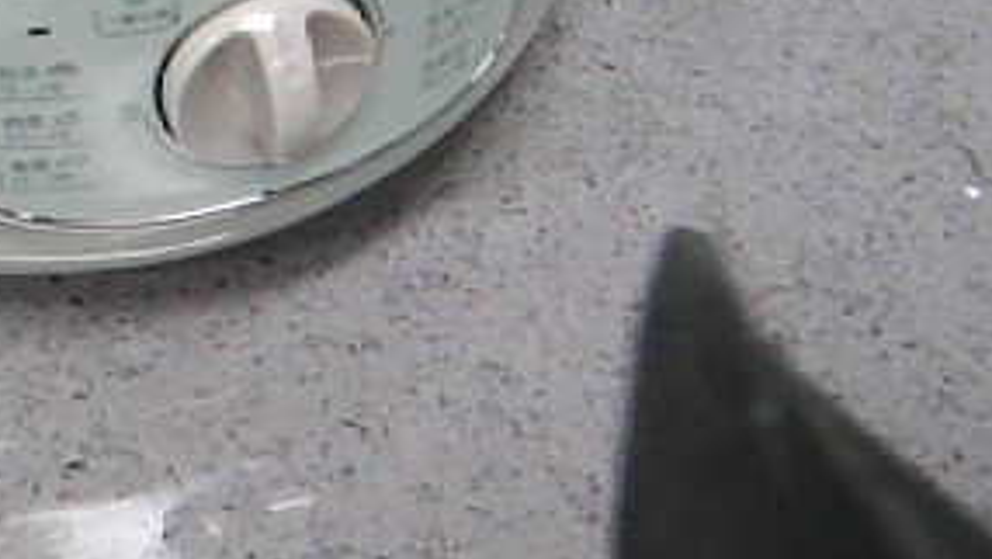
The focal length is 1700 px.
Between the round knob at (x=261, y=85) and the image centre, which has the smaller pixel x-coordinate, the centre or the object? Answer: The object.
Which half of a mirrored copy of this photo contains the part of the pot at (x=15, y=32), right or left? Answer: Right.
